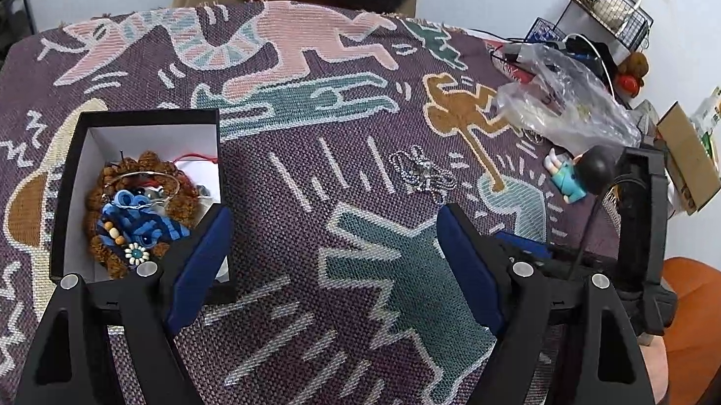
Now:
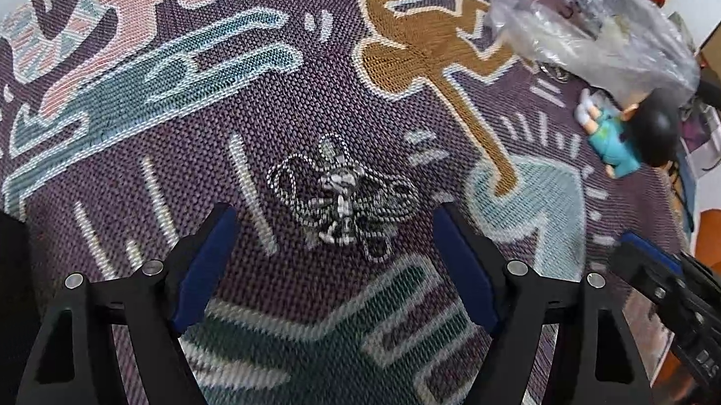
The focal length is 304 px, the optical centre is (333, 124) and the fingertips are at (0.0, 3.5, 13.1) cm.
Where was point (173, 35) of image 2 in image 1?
[322, 75]
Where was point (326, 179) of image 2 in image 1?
[415, 164]
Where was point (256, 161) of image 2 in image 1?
[382, 150]
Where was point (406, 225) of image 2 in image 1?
[450, 192]
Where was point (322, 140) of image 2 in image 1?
[412, 147]
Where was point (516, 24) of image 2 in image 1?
[511, 106]
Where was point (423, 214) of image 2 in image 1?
[457, 189]
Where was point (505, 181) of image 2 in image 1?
[497, 185]
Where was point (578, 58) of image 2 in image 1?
[547, 127]
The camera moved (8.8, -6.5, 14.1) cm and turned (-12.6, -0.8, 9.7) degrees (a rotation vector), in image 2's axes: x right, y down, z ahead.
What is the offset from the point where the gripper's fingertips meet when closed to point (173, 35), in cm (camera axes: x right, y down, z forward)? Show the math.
Same point in image 1: (322, 75)
Lens distortion: too large to triangulate
Depth by eye ≈ 18.3 cm
Right of the camera ≈ -11.1 cm
Down from the camera ≈ -6.2 cm
Offset = (right, down, depth) − fingertips = (-11.1, -6.2, 18.3) − (0.0, 3.5, 13.1) = (-11.1, -9.7, 5.2) cm
Between the fingers? no
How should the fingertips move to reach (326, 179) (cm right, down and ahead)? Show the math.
Same point in image 1: (415, 164)
Lens distortion: small
With the camera's turn undone = (415, 164) rotated by (12.6, 0.8, -9.7) degrees = (420, 82)
Disparity in y = 82 − 179 = -97 px
Pixels from centre = 82 − 124 = -42 px
Depth = (focal length × move down − pixels from centre × move ahead) ÷ disparity = (304 × (-6.5) − (-42) × 14.1) ÷ (-97) = (-1976 − (-592.2)) ÷ (-97) = -1383.8 ÷ (-97) = 14.3 cm
Right of the camera = (x − centre x) × depth ÷ focal length = (326 − 333) × 14.3 ÷ 304 = -0.3 cm
Down from the camera = (y − centre y) × depth ÷ focal length = (179 − 124) × 14.3 ÷ 304 = 2.6 cm
Offset = (right, down, depth) − fingertips = (-0.3, 2.6, 14.3) − (0.0, 3.5, 13.1) = (-0.3, -0.9, 1.2) cm
Between the fingers? maybe
